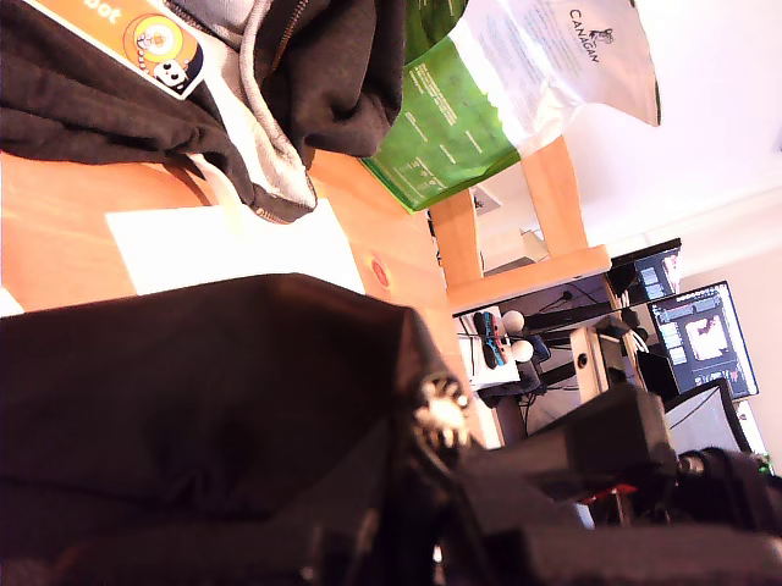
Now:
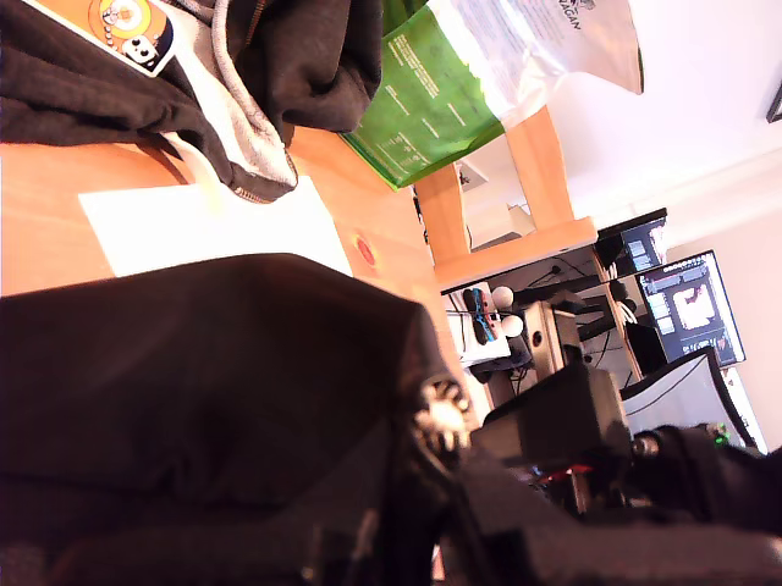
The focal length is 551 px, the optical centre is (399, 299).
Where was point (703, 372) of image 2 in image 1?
[715, 405]
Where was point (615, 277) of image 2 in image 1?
[627, 305]
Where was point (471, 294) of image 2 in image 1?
[481, 318]
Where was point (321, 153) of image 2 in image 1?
[340, 176]
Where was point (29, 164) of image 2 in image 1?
[61, 181]
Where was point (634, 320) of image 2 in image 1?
[646, 349]
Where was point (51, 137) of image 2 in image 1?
[83, 156]
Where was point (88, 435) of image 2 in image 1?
[107, 449]
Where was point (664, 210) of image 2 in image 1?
[678, 240]
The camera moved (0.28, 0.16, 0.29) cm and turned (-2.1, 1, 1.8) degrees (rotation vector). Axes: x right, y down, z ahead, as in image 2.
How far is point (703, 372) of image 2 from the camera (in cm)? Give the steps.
Match in image 1: (715, 405)
Lens distortion: small
Corrected for the turn = (715, 405) rotated by (2.1, -1, -1.8) degrees = (703, 374)
Shift in y = 374 - 372 = 2 px, too small to triangulate
Depth: about 204.6 cm
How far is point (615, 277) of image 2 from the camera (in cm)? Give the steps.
Match in image 1: (627, 305)
Lens distortion: small
Corrected for the turn = (627, 305) rotated by (2.1, -1, -1.8) degrees = (616, 278)
Shift in x = 616 - 615 = 1 px, too small to triangulate
Depth: about 287.9 cm
